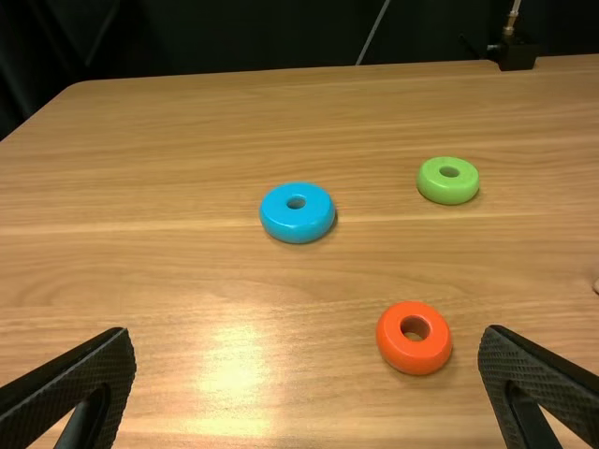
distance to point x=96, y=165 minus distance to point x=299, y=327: 16.3 cm
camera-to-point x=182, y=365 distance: 22.3 cm
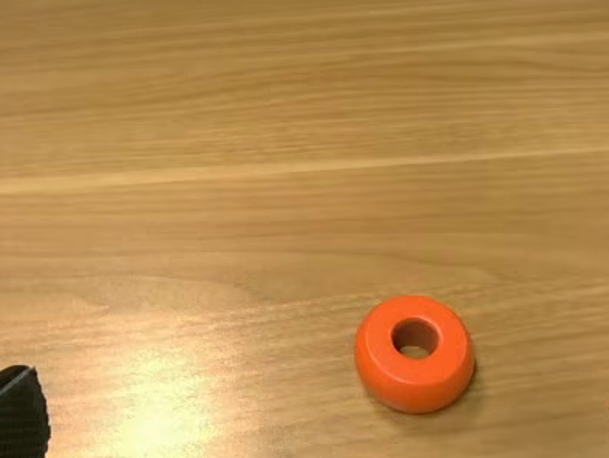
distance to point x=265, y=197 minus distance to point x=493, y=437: 8.5 cm
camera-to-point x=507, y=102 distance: 33.9 cm
